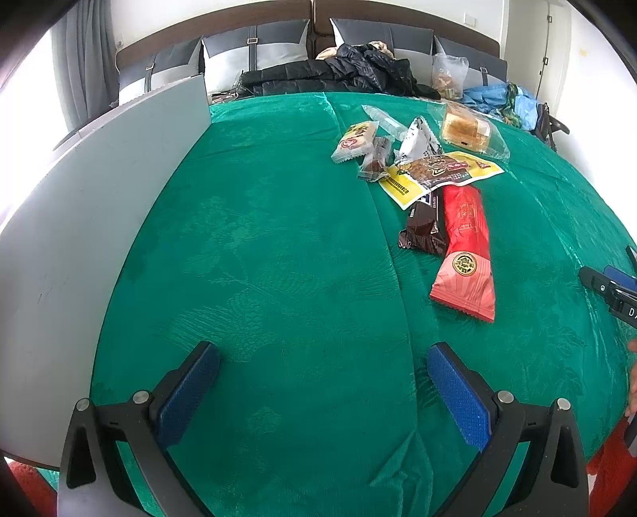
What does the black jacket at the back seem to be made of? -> Shiny padded fabric
camera to the spot at pixel (304,207) distance pls
I need it in cm. Reply in plain English. -> Around 17.8 cm.
Range to the yellow packet seen at (438,173) (cm)? Reply in plain English. -> Close to 16.5 cm.
Hey, which is nearer the camera, the long red packet seen at (466,255) or the dark brown packet seen at (424,229)? Reply in plain English. -> Looks like the long red packet.
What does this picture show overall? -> A gripper is held over a green sheet with several snack packets and wrappers on it, with grey and white cushions and a dark jacket behind.
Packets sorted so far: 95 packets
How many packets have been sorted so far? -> 95 packets
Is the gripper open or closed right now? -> The gripper is open.
Looking at this photo, what's the depth of the green cloth seen at (279,259) (cm)? Reply in plain English. -> Maybe 14.7 cm.
